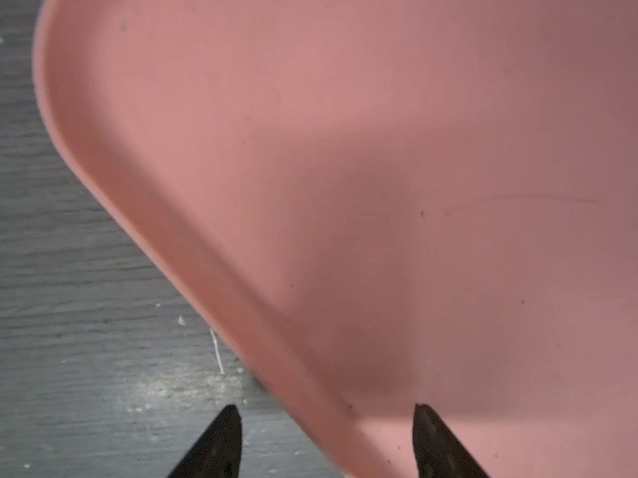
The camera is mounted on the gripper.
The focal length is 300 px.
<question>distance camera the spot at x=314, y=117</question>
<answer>9.4 cm</answer>
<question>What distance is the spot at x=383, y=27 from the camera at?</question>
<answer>9.0 cm</answer>
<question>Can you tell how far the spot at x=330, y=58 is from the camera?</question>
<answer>9.1 cm</answer>
